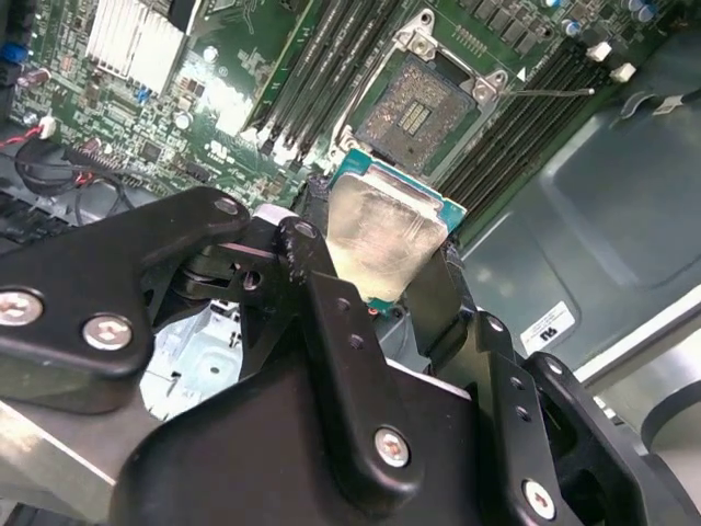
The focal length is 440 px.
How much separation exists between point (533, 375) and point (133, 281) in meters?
0.09

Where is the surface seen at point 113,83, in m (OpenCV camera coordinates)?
(-0.143, -0.108, 0.261)

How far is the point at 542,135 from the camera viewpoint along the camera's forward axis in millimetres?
272

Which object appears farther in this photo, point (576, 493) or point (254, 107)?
point (254, 107)

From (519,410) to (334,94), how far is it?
0.726ft

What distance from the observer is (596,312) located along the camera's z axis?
199 mm

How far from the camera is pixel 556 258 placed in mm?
239

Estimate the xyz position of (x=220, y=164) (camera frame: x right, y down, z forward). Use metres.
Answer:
(-0.085, -0.064, 0.290)

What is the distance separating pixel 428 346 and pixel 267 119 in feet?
0.63

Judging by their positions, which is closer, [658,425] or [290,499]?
[290,499]

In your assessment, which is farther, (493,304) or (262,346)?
(493,304)

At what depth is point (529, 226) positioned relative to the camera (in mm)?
273

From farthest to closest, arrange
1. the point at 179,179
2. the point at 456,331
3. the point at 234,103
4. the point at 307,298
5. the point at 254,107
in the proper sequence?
the point at 179,179
the point at 234,103
the point at 254,107
the point at 456,331
the point at 307,298

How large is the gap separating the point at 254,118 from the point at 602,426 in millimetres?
224

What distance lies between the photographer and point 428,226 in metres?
0.14

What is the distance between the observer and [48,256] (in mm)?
66

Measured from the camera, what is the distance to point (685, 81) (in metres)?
0.22

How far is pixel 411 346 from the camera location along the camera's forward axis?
323 millimetres

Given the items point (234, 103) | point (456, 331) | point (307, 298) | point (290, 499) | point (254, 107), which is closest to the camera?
point (290, 499)

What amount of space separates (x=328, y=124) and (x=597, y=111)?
0.544 ft

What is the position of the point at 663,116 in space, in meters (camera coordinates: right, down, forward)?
(0.164, -0.075, 0.224)

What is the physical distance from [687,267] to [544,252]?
0.267ft

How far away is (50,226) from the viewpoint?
10.04 inches
